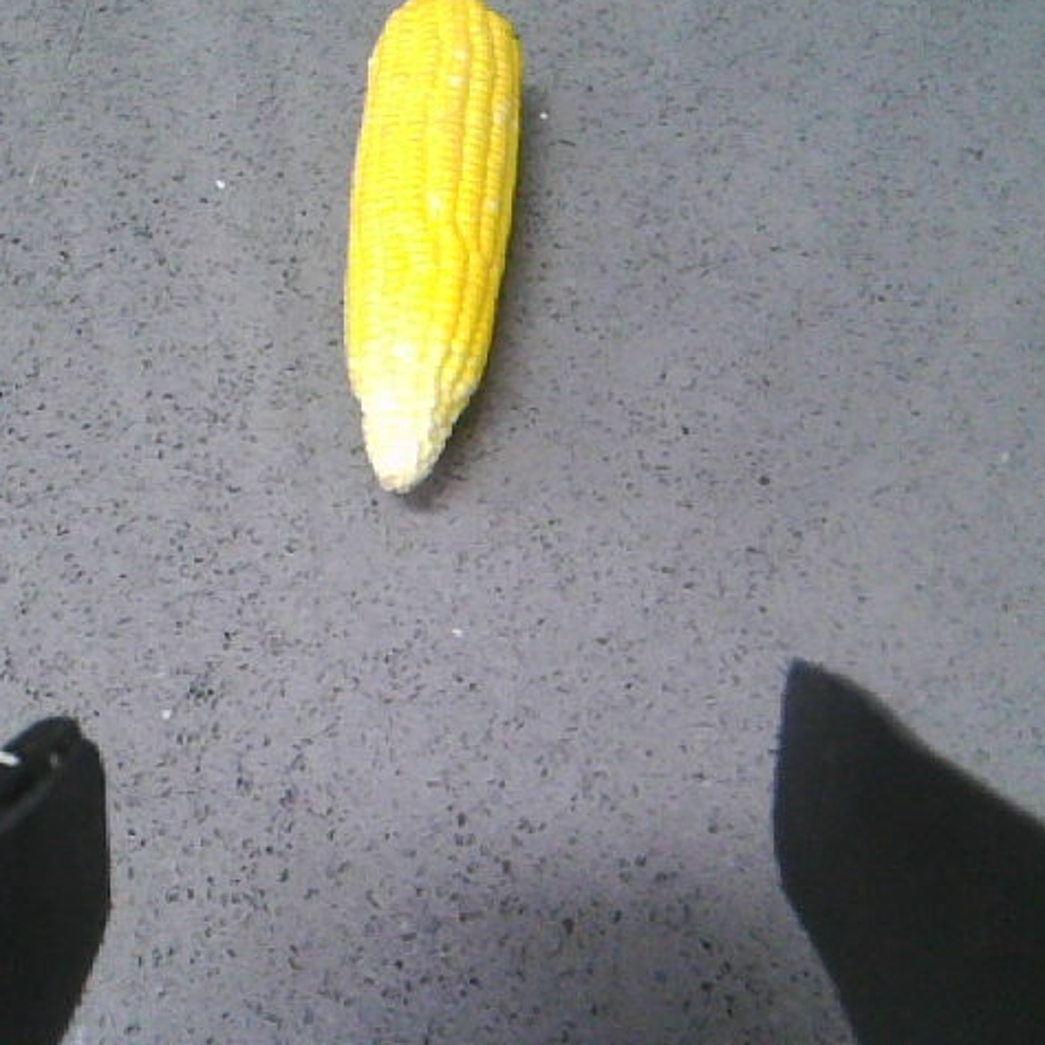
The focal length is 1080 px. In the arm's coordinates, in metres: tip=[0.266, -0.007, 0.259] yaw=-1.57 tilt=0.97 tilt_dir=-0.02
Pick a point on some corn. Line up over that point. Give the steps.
Corn: pixel (437, 153)
Where the gripper would land: (444, 1028)
Offset right in the picture ≈ 0.001 m
Offset up in the picture ≈ 0.226 m
Picture right, in the arm's axes = (cos(yaw), sin(yaw)) = (cos(-1.57), sin(-1.57)) = (0.001, -1.000)
Picture up, in the arm's axes = (-sin(yaw), cos(yaw)) = (1.000, 0.001)
Move = offset right · picture right + offset up · picture up = 0.001 · (0.001, -1.000) + 0.226 · (1.000, 0.001) = (0.226, -0.001) m
New position = tip + move = (0.266, -0.007) + (0.226, -0.001) = (0.492, -0.008) m
Distance to move = √(0.226² + (-0.001)²) = 0.226 m
Lined up to begin with (within 0.02 m)? 0.226 ≥ 0.02, so no
